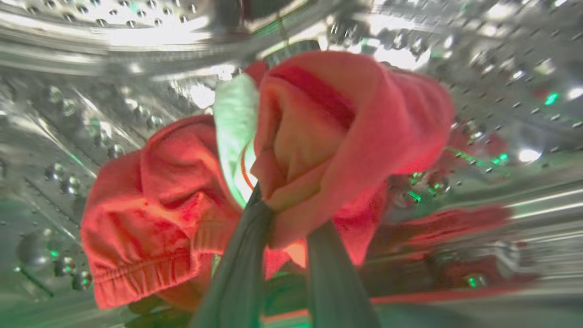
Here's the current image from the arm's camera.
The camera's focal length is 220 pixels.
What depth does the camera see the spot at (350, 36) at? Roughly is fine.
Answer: The picture puts the spot at (350, 36) at a depth of 24 cm.
